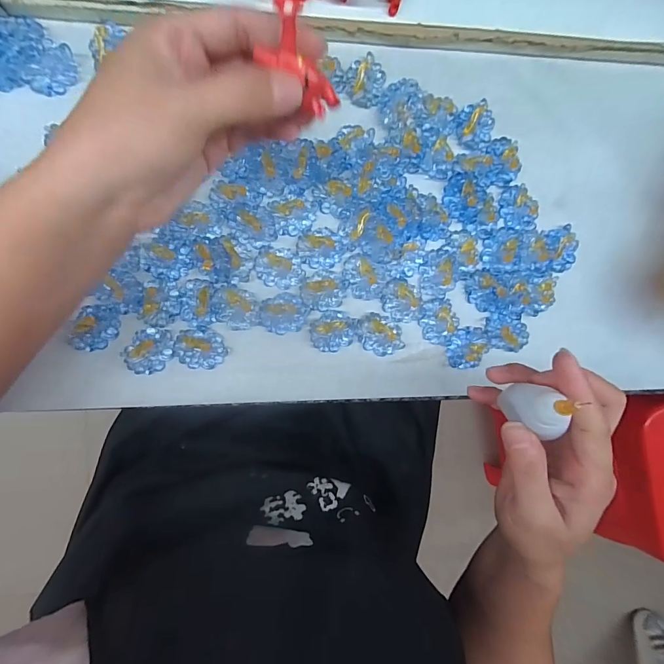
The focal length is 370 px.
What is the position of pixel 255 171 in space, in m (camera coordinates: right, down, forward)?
(-0.057, -0.120, 0.275)

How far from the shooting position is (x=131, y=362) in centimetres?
27.0

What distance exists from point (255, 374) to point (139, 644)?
164 millimetres

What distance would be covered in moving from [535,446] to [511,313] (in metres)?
0.13

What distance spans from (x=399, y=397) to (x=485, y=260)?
0.13 meters

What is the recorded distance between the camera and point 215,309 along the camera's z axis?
0.27 meters

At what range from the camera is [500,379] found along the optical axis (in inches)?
8.69

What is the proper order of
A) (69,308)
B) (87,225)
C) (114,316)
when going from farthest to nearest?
(114,316)
(69,308)
(87,225)

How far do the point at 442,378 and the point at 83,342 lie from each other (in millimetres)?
274

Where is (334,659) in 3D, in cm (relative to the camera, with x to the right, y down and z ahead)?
(0.2, 17.8, 20.0)

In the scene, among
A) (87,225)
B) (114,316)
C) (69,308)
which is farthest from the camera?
(114,316)

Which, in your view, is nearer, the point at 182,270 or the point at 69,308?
the point at 69,308

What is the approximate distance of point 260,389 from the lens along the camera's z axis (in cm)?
28.8

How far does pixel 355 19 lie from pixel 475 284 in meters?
0.21

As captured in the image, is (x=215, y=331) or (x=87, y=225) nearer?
(x=87, y=225)

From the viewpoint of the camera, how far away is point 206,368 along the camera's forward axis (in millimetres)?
281

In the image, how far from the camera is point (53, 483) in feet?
1.63

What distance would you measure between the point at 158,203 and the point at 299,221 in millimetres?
127

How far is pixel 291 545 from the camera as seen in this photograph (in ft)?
0.79

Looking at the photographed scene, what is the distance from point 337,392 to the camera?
29.4cm

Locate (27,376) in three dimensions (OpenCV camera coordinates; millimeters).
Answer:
(-213, 31, 258)

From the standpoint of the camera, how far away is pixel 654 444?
61.0cm

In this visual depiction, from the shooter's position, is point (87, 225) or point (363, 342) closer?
point (87, 225)
